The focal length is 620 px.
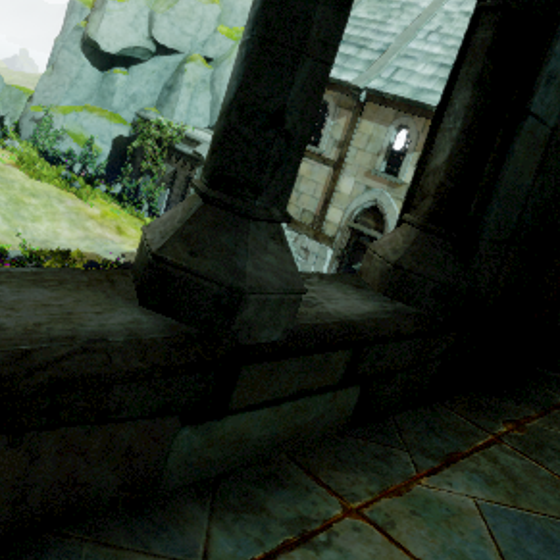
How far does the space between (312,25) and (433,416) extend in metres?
1.48

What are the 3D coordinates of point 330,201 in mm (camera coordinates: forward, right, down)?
(23591, 1989, -3168)

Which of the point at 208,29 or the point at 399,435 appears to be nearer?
the point at 399,435

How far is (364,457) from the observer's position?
1772 millimetres

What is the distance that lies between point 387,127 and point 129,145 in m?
14.2

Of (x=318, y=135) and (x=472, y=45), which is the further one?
(x=318, y=135)

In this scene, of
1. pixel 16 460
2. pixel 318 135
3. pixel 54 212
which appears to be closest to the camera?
pixel 16 460

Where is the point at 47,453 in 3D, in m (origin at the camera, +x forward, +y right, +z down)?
(1.11, -0.39, 0.29)

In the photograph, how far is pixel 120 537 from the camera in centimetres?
122

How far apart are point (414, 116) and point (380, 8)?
22.2 ft

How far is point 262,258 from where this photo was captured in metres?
1.28

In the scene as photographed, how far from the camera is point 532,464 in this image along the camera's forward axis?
2053 mm

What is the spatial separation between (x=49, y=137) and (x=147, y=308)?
29.7m

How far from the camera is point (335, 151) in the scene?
2351 centimetres

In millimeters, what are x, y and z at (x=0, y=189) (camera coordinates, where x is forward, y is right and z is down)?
(20273, -8937, -3039)

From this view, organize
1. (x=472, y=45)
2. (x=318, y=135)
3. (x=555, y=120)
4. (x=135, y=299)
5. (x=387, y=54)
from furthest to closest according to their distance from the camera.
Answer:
(x=318, y=135) → (x=387, y=54) → (x=555, y=120) → (x=472, y=45) → (x=135, y=299)

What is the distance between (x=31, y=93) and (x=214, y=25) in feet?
33.7

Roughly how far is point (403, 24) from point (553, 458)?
2458 centimetres

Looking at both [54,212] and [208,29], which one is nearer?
[54,212]

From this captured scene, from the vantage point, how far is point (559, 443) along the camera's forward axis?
2293mm

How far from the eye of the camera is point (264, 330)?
132cm

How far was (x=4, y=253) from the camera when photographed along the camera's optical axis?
16.8m

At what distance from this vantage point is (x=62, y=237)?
20.1m
